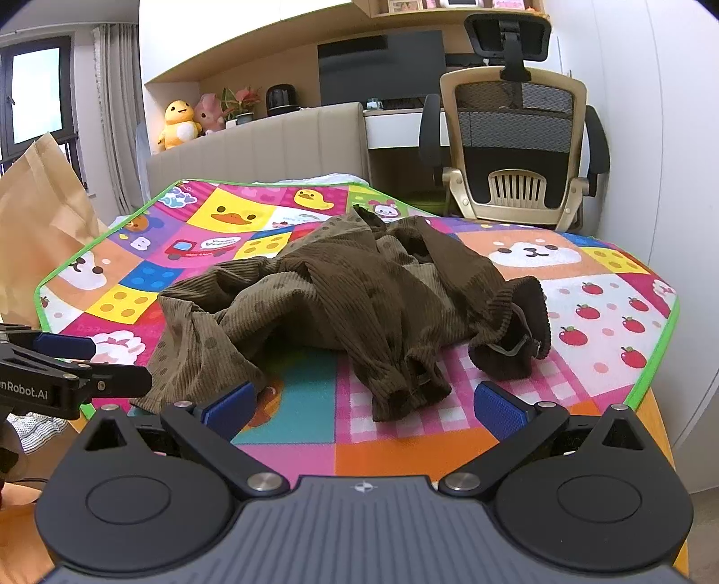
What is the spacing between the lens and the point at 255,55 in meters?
1.527

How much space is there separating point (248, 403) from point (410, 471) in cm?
10.3

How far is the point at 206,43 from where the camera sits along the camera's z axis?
4.137ft

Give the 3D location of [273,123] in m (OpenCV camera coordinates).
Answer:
(-0.407, -0.827, 1.316)

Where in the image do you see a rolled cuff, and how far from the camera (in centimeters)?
[517,342], 20.8 centimeters

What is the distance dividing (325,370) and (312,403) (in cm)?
3.6

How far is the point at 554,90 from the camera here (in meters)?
0.681

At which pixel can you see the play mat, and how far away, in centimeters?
[607, 315], 27.5 centimeters

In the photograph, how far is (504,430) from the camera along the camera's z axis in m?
0.099

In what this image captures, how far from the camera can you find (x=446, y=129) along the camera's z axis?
97.1 cm

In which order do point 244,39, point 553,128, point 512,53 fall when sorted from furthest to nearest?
point 244,39 → point 553,128 → point 512,53

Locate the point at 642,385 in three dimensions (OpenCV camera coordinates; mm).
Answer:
(220, 63, 189)

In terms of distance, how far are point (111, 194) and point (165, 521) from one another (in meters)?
3.066

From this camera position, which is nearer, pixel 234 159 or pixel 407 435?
pixel 407 435

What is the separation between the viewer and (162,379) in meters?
0.238

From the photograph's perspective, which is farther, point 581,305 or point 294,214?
point 294,214

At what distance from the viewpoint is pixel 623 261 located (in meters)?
0.395

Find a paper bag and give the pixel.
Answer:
(41, 225)

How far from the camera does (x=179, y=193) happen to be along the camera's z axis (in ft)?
2.380

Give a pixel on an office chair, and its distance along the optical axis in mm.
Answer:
[517, 148], 882 mm

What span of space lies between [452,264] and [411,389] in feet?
0.456
